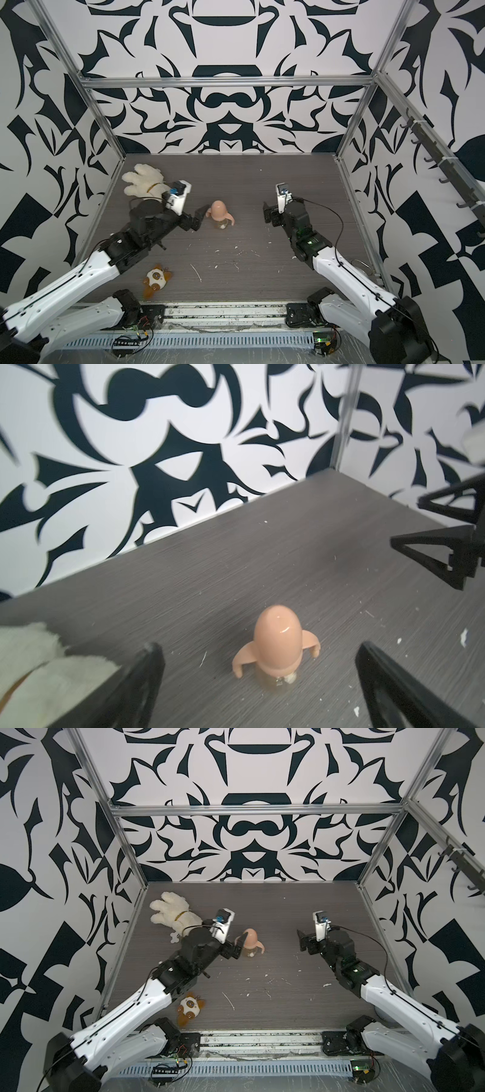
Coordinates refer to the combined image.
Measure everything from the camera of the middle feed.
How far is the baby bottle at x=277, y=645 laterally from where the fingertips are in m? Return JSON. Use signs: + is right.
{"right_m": 0.023}
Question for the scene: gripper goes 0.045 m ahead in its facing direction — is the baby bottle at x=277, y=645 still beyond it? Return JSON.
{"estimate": true}
